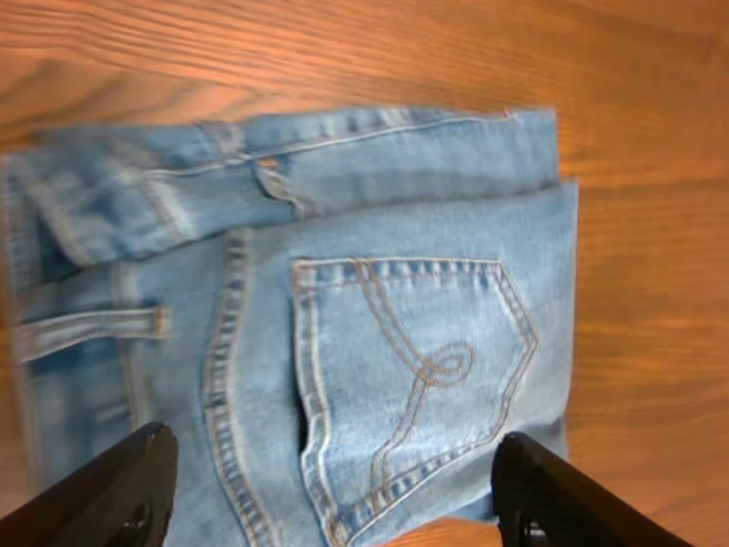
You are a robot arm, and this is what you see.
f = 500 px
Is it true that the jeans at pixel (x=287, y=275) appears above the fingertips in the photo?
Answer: yes
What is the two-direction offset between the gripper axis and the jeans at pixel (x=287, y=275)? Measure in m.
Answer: left by 0.022 m / down by 0.026 m
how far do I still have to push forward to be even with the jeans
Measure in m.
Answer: ~0.128 m
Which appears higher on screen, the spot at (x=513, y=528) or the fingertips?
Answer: the fingertips
